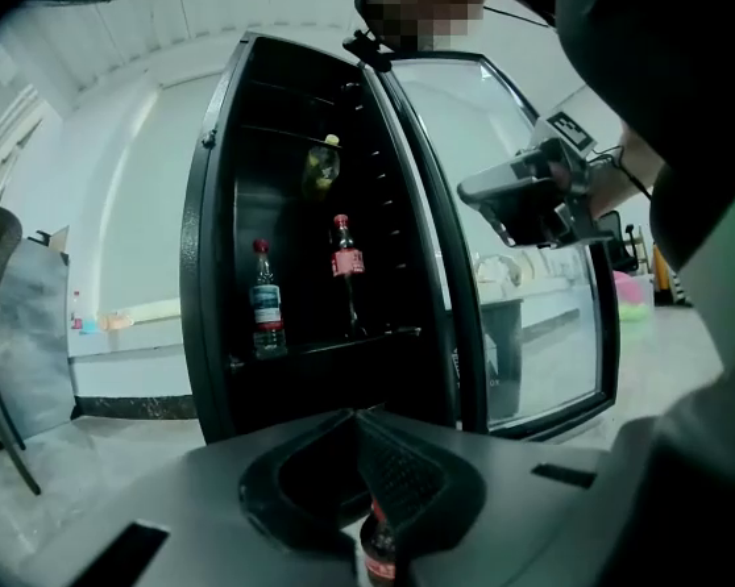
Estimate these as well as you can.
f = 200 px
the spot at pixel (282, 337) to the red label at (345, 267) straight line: 18.2 cm
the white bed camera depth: not in frame
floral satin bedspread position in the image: not in frame
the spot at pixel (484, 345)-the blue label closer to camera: the spot at pixel (484, 345)
